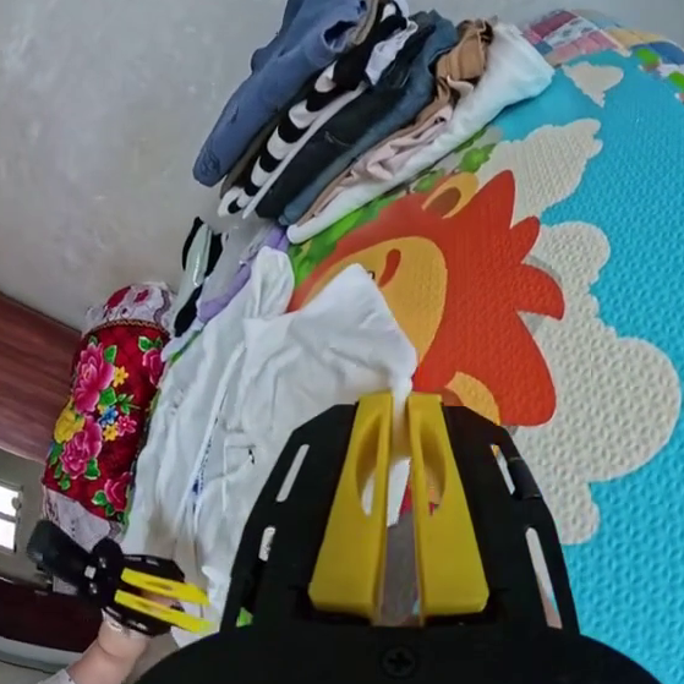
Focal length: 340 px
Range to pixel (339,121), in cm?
38.6 cm
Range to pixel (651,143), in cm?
17.1 cm
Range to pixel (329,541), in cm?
6.4 cm
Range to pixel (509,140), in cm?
31.3 cm
